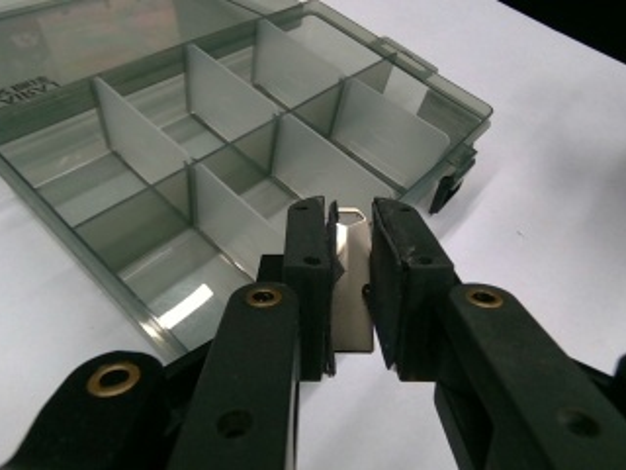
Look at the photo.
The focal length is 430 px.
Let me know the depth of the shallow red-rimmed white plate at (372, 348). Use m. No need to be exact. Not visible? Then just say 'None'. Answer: None
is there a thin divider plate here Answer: yes
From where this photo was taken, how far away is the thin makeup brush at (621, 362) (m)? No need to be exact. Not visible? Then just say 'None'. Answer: None
